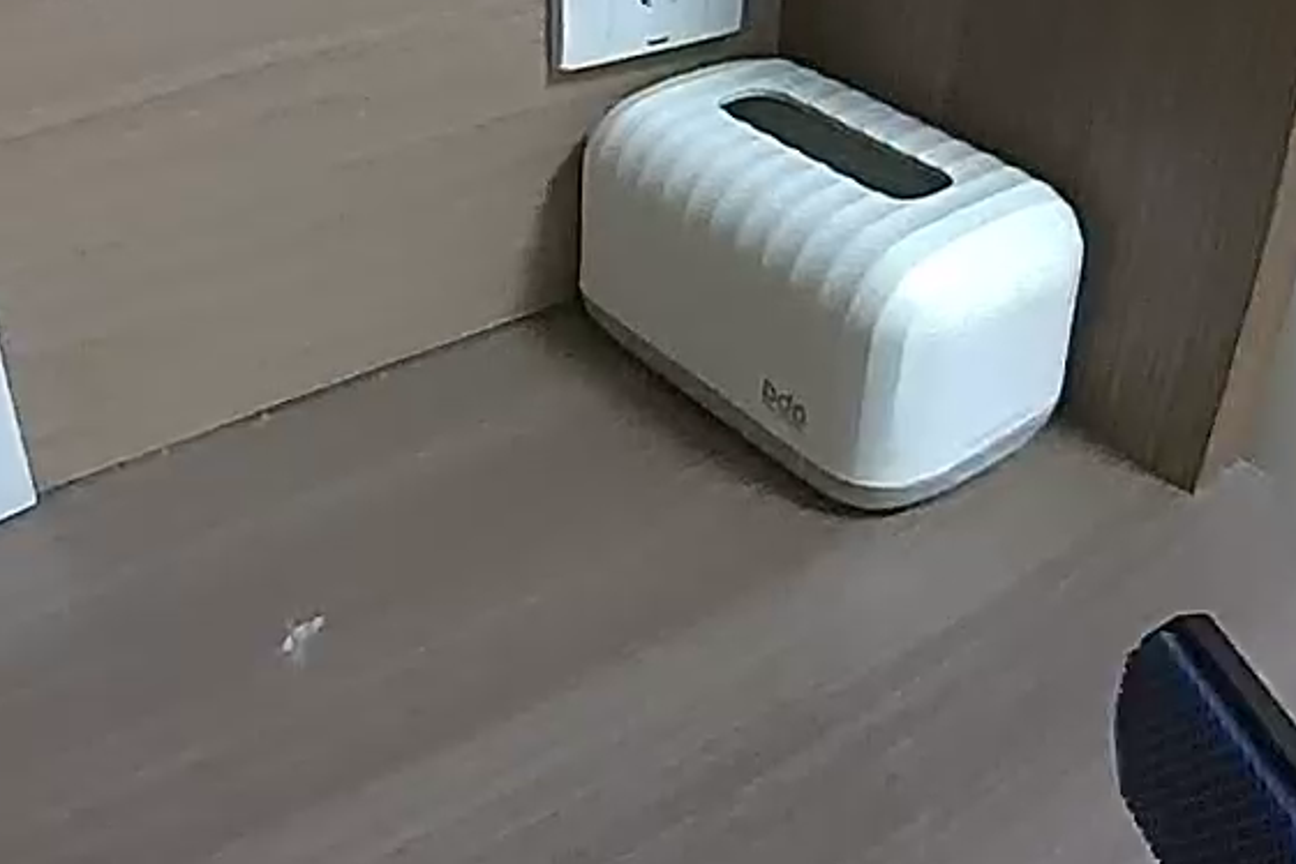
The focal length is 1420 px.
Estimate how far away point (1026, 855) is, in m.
0.33
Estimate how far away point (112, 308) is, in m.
0.45
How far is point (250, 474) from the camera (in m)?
0.48
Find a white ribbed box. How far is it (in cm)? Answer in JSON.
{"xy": [828, 280], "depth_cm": 42.8}
